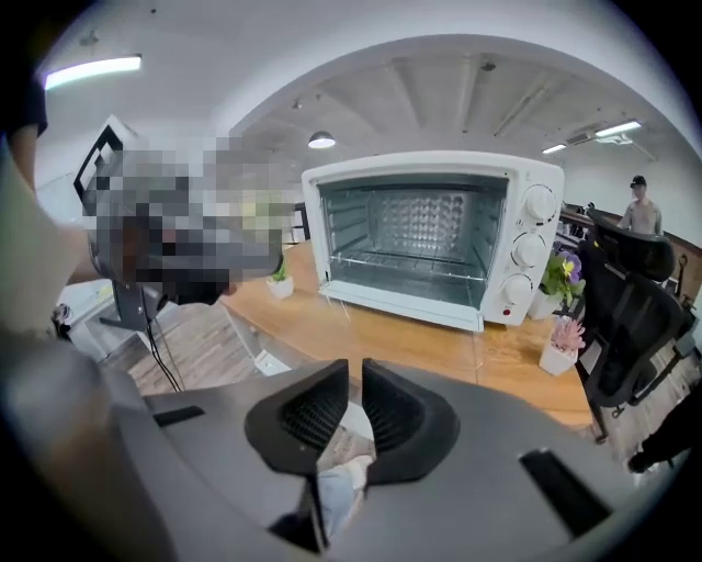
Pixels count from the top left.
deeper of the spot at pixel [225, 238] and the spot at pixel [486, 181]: spot at pixel [486, 181]
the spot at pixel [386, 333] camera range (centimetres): 27.4
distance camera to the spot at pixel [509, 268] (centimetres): 18.8
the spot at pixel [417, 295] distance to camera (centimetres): 32.0
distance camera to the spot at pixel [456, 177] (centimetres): 19.3
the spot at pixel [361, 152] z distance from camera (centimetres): 442.5
